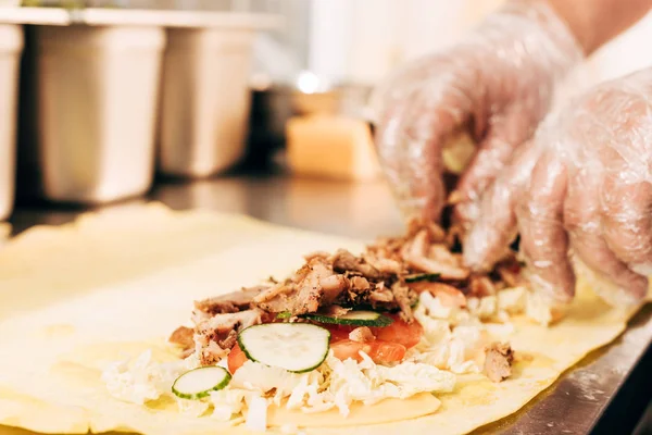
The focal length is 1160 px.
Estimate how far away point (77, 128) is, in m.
0.923
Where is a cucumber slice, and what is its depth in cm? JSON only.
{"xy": [286, 345], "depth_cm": 56.7}
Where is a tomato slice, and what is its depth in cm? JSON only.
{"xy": [370, 349], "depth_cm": 58.9}
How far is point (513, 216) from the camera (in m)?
0.695
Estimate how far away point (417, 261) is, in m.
0.703
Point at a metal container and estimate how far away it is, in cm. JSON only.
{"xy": [97, 110], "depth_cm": 92.0}
